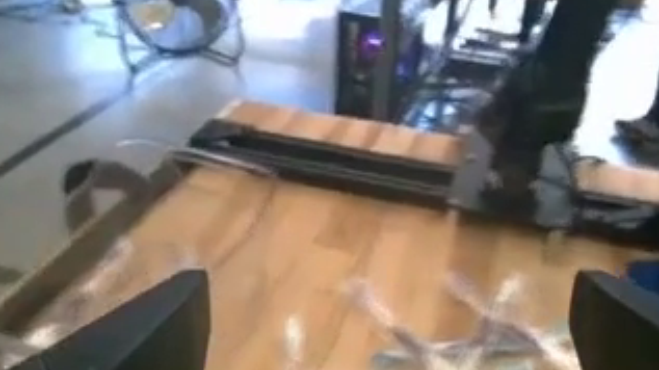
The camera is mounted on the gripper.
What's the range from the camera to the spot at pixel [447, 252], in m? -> It's 0.67 m away.
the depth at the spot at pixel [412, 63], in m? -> The depth is 2.75 m.
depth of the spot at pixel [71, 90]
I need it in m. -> Its depth is about 3.23 m.
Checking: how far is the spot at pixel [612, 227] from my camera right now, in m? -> Around 0.68 m.
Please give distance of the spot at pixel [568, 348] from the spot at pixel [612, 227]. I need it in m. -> Approximately 0.19 m.
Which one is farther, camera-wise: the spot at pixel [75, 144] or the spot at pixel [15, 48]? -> It would be the spot at pixel [15, 48].
